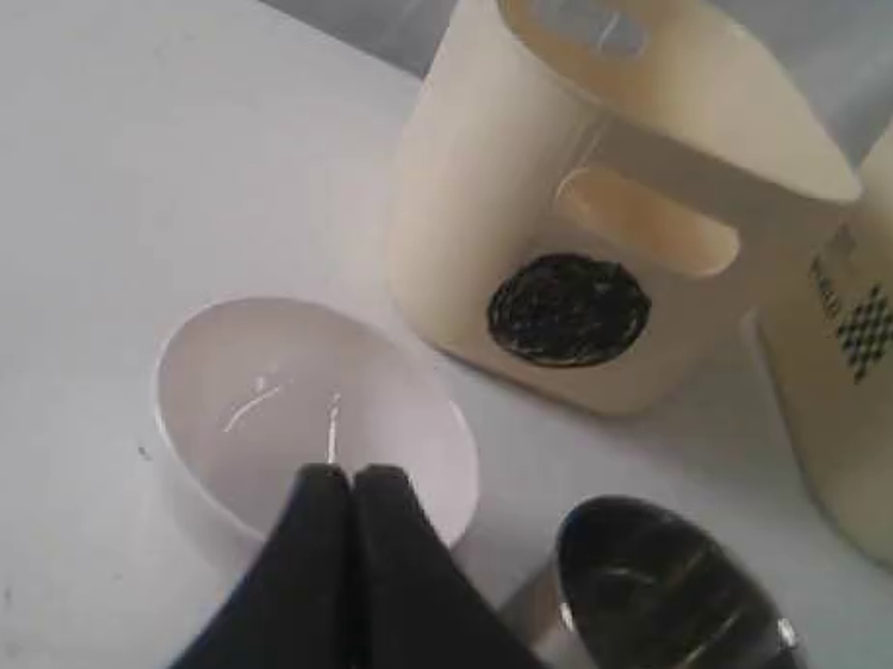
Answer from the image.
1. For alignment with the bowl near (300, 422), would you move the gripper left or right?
left
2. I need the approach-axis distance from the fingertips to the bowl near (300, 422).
about 220 mm
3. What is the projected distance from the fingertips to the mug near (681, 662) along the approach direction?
about 125 mm
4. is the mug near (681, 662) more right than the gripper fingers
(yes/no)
yes
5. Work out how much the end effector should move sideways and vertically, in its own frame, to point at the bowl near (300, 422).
16 mm left and 106 mm down
